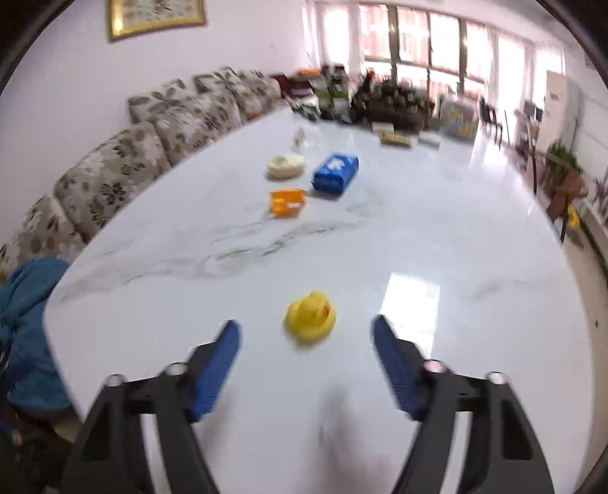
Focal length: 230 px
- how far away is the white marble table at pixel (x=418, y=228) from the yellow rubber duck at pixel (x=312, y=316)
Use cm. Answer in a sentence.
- Going straight from the yellow rubber duck at pixel (x=312, y=316) to the white marble table at pixel (x=418, y=228) covers 16.5 centimetres.
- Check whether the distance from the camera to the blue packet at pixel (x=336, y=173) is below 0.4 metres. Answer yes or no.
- yes
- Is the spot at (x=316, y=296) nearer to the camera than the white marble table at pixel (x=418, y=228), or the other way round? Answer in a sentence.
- Comparing the white marble table at pixel (x=418, y=228) with the spot at (x=316, y=296), the nearer to the camera is the spot at (x=316, y=296).
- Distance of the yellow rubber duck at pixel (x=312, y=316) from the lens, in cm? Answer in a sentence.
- The z-distance from the camera to the yellow rubber duck at pixel (x=312, y=316) is 16.4 centimetres.
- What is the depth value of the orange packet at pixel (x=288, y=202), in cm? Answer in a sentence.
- The depth of the orange packet at pixel (x=288, y=202) is 27.6 centimetres.
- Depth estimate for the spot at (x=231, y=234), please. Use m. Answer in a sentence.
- The camera is separated from the spot at (x=231, y=234) by 0.257 metres.
